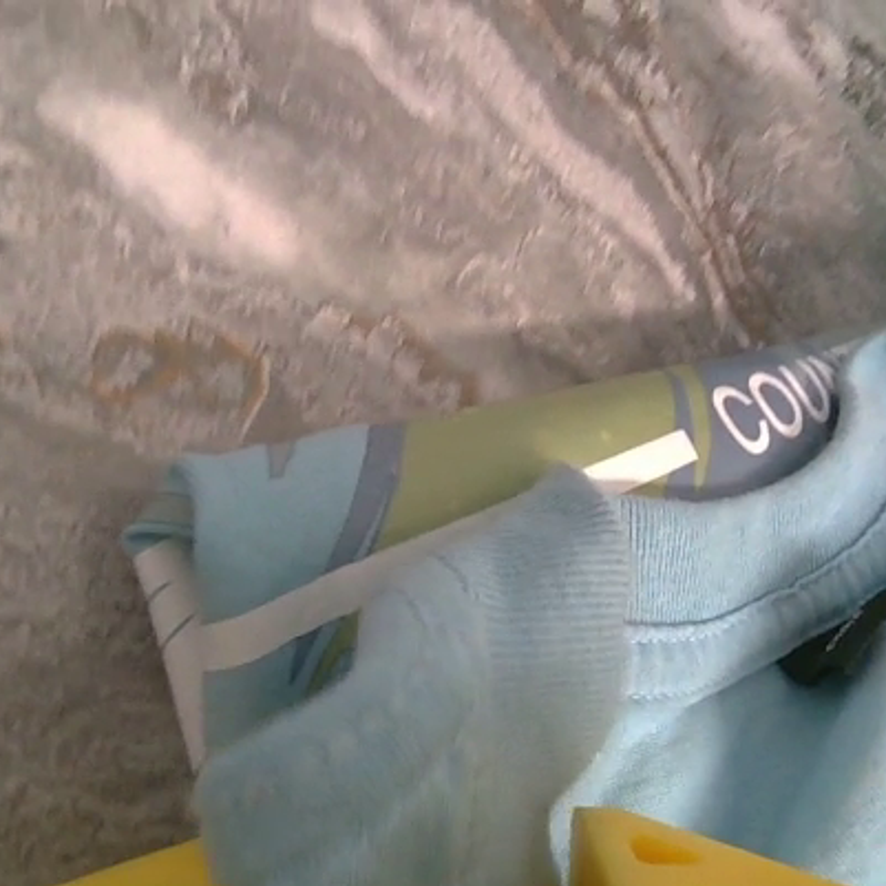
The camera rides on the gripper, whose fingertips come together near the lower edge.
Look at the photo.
Q1. Exercise: find the lateral displacement from the fingertips to the small dark tag near (838, 650).
A1. right by 5.7 cm

Q2. How far to go forward till I'm level with the small dark tag near (838, 650)?
A2. 3.8 cm

